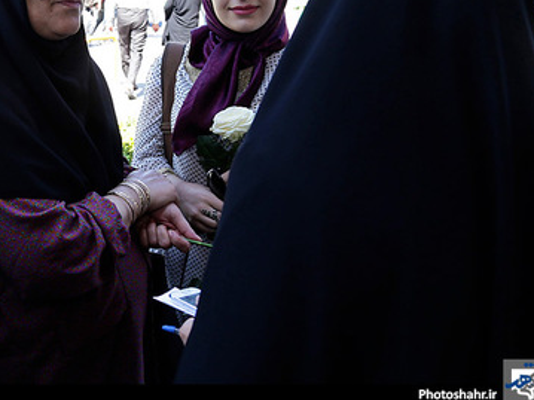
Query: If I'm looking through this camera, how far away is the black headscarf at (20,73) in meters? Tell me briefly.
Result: Depth: 1.59 metres.
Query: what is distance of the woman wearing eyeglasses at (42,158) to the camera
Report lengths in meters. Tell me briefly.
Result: Depth: 1.55 metres.
